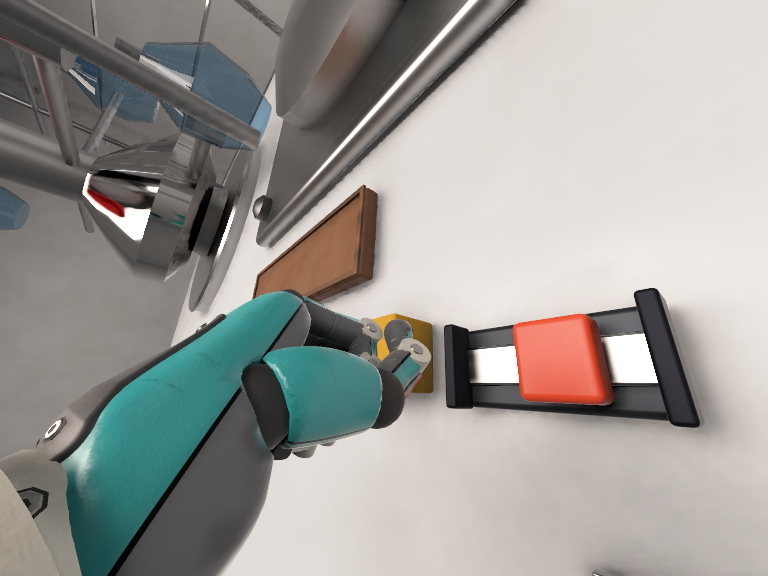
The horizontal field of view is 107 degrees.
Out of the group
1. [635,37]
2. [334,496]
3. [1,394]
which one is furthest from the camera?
[1,394]

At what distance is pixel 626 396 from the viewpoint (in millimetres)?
127

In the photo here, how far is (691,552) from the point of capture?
10.8 centimetres

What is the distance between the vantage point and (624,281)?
0.145 meters

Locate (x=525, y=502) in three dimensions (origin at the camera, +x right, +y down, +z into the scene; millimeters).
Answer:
(76, 116, 153)

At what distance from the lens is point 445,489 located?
0.622 feet

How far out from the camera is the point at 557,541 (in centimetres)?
13.8

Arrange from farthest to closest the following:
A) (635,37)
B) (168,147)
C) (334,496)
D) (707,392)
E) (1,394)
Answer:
(1,394), (168,147), (334,496), (635,37), (707,392)

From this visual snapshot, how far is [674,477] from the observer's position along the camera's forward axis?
0.116m

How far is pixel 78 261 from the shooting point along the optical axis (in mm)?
3522

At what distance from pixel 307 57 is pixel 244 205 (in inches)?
30.30

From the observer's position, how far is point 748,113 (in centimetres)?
12.7

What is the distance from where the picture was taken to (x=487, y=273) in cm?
20.8

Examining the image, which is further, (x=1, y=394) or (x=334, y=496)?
(x=1, y=394)

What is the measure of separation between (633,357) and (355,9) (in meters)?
0.477

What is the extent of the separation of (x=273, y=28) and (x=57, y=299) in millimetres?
4126

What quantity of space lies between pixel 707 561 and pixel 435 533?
0.438 feet

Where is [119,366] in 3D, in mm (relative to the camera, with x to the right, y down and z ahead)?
(-3297, 978, 3533)

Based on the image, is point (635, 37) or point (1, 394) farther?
point (1, 394)

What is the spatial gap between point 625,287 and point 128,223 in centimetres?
138.5

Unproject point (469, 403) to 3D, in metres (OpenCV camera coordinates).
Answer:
(0.054, 0.072, 0.178)

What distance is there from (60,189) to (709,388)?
1670 mm

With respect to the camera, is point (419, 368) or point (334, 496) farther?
point (334, 496)
